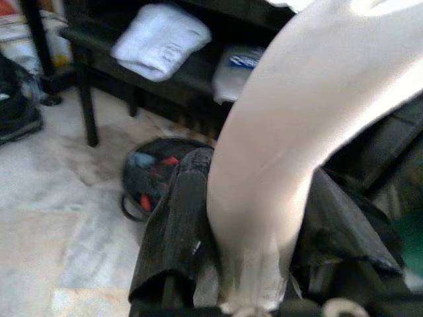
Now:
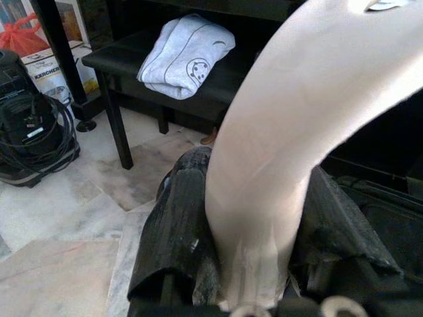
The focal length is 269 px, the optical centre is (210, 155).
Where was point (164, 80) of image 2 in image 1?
[139, 60]
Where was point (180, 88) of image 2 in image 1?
[154, 70]
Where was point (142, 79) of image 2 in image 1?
[117, 56]
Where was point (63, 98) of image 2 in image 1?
[28, 68]
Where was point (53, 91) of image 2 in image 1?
[19, 59]
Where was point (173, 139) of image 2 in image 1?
[141, 123]
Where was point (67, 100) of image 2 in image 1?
[33, 71]
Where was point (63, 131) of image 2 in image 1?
[27, 101]
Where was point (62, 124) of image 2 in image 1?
[26, 94]
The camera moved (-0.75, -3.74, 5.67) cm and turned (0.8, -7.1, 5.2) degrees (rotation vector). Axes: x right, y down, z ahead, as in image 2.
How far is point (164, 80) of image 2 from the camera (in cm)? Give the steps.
Match in image 1: (139, 60)
Lens distortion: small
Without the rotation = (139, 60) rotated by (-0.8, 7.1, -5.2) degrees = (166, 72)
Disparity in y = 72 - 80 = -8 px, too small to triangulate
Depth by eye ≈ 58.9 cm
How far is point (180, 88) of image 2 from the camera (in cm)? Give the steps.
Match in image 1: (154, 70)
Lens distortion: small
Without the rotation = (154, 70) rotated by (-0.8, 7.1, -5.2) degrees = (181, 80)
Disparity in y = 80 - 88 = -8 px, too small to triangulate
Depth by eye ≈ 59.3 cm
